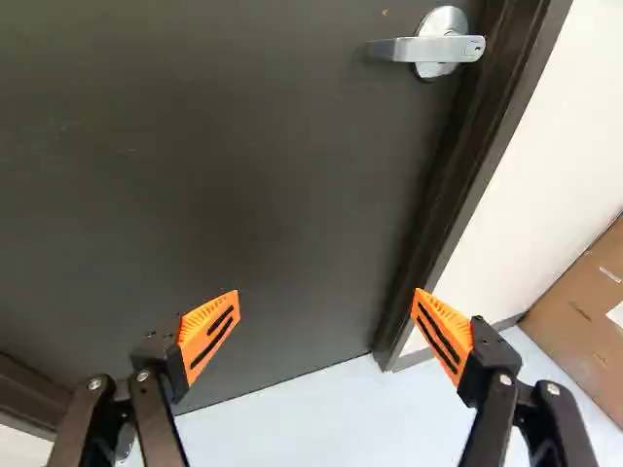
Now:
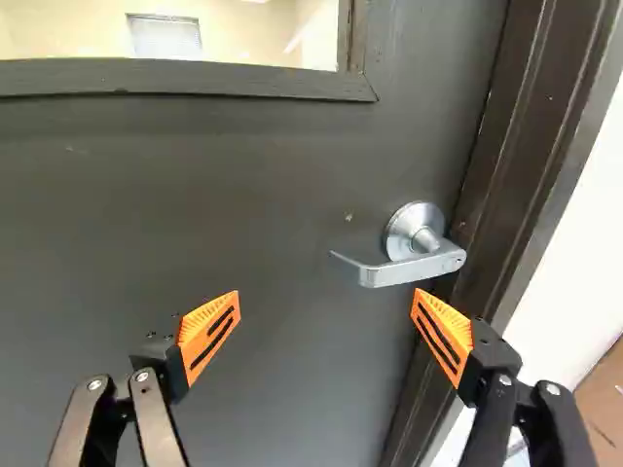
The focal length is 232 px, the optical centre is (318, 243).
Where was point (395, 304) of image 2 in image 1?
[413, 131]
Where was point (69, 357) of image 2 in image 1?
[151, 125]
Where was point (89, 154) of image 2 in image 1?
out of view
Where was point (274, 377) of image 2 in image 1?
[307, 189]
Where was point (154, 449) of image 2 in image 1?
on the gripper
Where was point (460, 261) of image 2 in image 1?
[480, 50]
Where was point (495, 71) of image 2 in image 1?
out of view
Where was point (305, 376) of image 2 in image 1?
[332, 195]
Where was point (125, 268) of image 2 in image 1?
[198, 28]
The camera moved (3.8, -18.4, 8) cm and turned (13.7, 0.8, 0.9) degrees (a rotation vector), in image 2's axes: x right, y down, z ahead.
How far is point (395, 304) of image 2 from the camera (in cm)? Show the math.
Same point in image 1: (413, 131)
Lens distortion: small
With the camera's turn undone = (413, 131) rotated by (-13.7, -0.8, -0.9) degrees = (401, 193)
Shift in y = 193 - 304 = -111 px
Pixels from centre = 193 - 243 = -50 px
Depth = (focal length × move down - pixels from centre × move ahead) / shift = (232 × (-18.4) - (-50) × 8) / (-111) = (-4268.8 - (-400)) / (-111) = -3868.8 / (-111) = 34.9 cm
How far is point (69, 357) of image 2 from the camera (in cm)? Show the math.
Same point in image 1: (151, 125)
Lens distortion: too large to triangulate
Depth ≈ 22.3 cm
